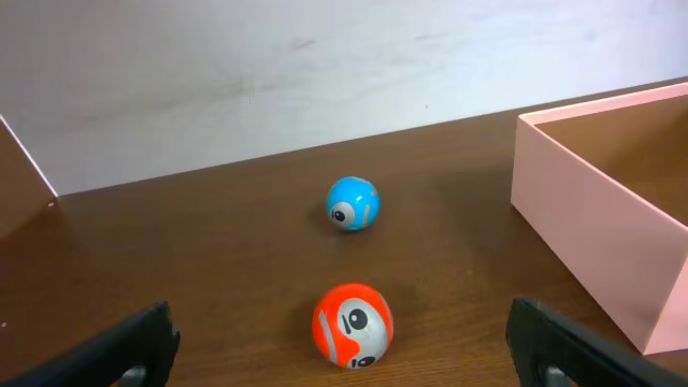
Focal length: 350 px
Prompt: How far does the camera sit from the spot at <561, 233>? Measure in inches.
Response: 11.8 in

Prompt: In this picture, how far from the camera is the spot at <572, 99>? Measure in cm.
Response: 59.5 cm

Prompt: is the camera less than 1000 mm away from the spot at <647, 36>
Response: yes

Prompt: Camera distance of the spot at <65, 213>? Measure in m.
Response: 0.583 m

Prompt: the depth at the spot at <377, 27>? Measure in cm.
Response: 53.6 cm

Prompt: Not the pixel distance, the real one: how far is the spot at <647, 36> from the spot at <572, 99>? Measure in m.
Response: 0.139 m

